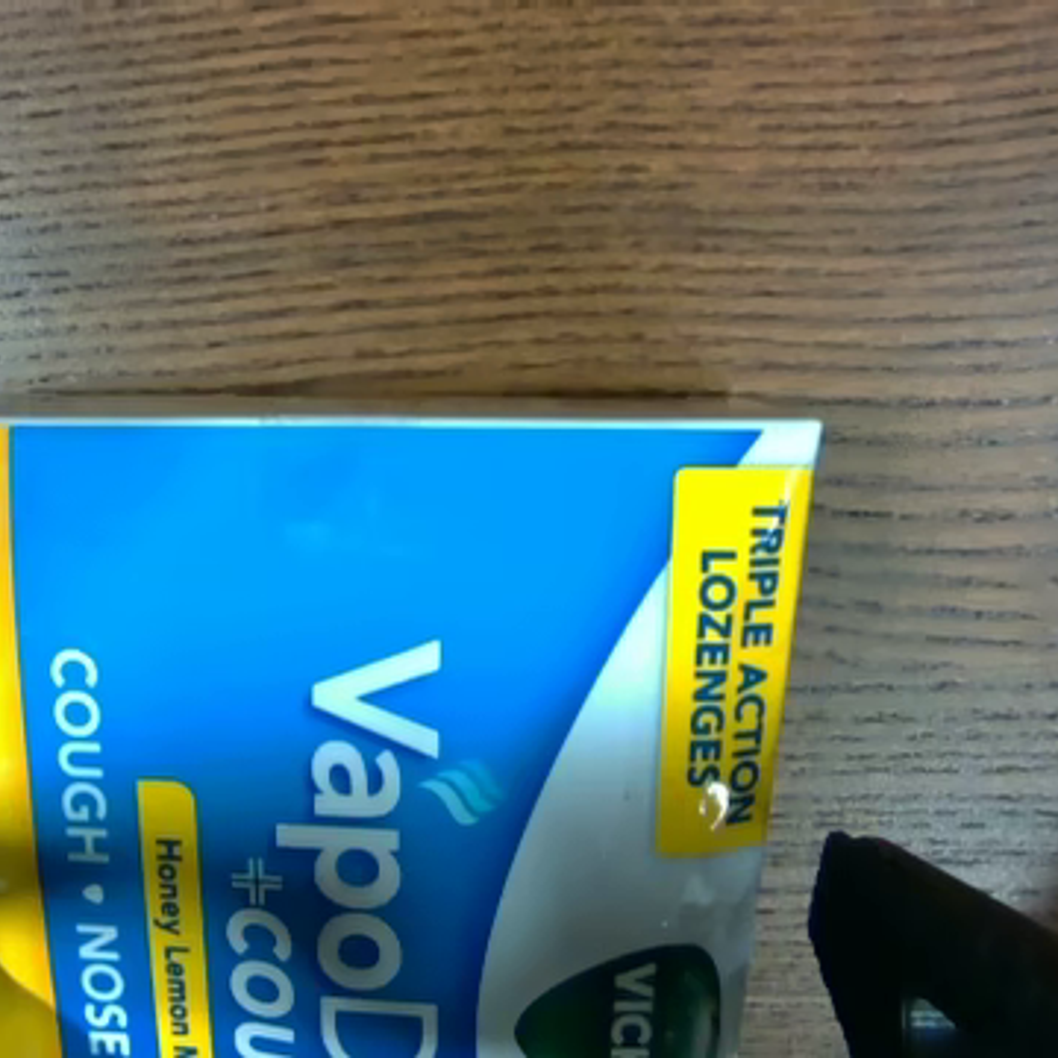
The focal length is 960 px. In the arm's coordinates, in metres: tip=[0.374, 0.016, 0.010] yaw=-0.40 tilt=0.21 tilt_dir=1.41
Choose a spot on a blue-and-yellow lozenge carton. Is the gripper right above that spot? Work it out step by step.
Blue-and-yellow lozenge carton: pixel (348, 733)
Spot straight below the gripper: (398, 876)
Gap right in the image ≈ -0.004 m
Gap up in the image ≈ 0.019 m
Image right, in the arm's axes = (cos(yaw), sin(yaw)) = (cos(-0.40), sin(-0.40)) = (0.921, -0.389)
Image up, in the arm's axes = (-sin(yaw), cos(yaw)) = (0.389, 0.921)
Move = gap right × image right + gap up × image up = -0.004 × (0.921, -0.389) + 0.019 × (0.389, 0.921) = (0.004, 0.019) m
New position = tip + move = (0.374, 0.016) + (0.004, 0.019) = (0.378, 0.035) m
Distance to move = √(0.004² + 0.019²) = 0.019 m
Lined up (within 0.02 m)? 0.019 < 0.02, so yes
